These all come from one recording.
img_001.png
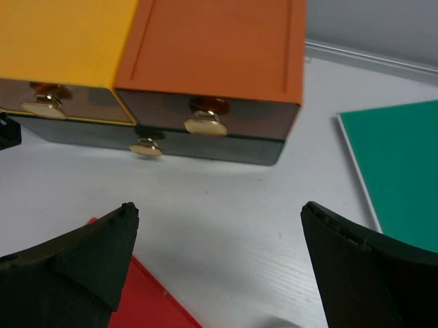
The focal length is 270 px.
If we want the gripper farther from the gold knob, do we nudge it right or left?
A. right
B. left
A
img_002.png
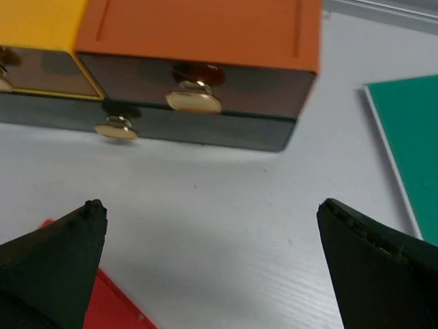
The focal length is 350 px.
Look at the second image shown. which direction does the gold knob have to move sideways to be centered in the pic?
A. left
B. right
B
